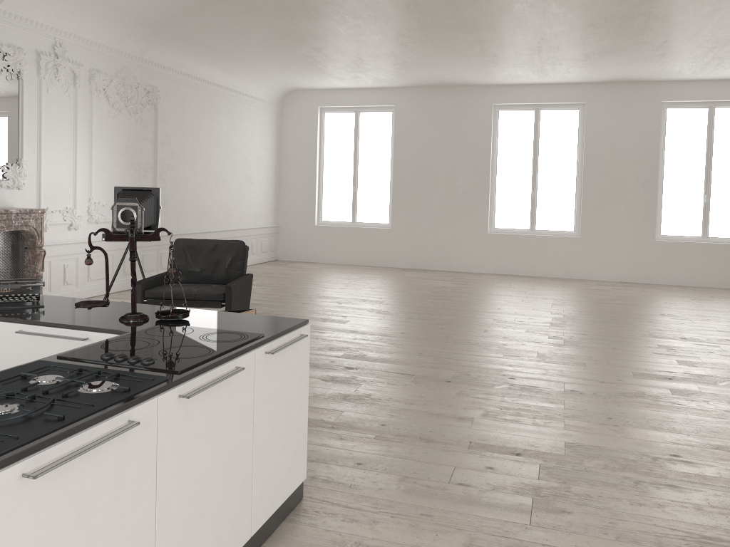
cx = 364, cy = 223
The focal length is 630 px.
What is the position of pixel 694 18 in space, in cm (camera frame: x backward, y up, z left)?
(-782, 254, -409)

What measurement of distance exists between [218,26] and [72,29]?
188cm

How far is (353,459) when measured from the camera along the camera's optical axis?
11.7 feet

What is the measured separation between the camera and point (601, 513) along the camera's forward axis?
119 inches

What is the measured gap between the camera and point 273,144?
45.4 feet

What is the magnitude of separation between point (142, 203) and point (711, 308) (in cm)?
799

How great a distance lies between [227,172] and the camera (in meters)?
12.0

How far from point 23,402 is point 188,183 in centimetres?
933

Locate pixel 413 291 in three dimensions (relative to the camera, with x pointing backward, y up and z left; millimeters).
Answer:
(-10045, -1093, -767)

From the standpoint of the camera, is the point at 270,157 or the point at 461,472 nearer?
the point at 461,472

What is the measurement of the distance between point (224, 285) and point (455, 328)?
2648mm

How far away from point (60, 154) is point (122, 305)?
5.55 m

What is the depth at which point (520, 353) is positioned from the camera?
6.16m

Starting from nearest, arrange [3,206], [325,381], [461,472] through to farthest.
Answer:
[461,472] → [325,381] → [3,206]

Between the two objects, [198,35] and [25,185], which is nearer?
[25,185]

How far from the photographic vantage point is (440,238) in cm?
1317

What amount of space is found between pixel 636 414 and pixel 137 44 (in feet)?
26.7

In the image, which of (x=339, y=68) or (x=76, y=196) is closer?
(x=76, y=196)

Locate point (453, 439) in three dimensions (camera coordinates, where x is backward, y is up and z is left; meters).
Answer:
(-3.90, -1.34, -0.55)

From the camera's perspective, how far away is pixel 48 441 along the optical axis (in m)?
1.51

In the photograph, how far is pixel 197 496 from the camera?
214 cm

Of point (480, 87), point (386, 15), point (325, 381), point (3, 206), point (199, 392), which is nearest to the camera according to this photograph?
point (199, 392)

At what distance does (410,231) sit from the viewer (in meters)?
13.4
